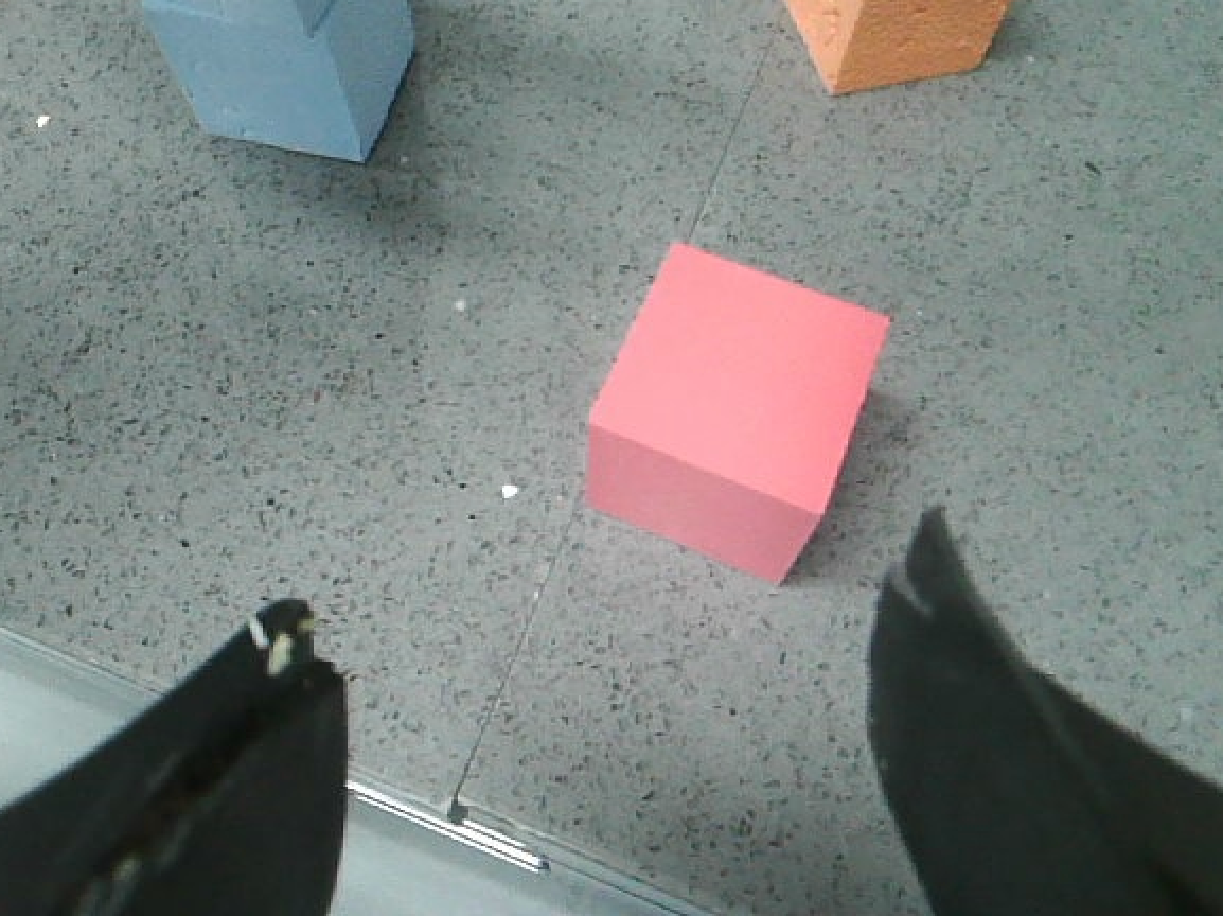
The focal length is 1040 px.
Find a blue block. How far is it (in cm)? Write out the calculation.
Position in the image: (285, 83)
Opposite edges: (188, 96), (412, 38)
Size in pixels = √((412 - 188)² + (96 - 38)²) = 231 px
Real size ≈ 8.0 cm
Distance = focal length × real size / size in pixels = 1040 × 8.0 / 231 = 36.0 cm
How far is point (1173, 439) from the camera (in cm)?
32.3
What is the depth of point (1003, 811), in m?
0.083
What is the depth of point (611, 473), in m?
0.280
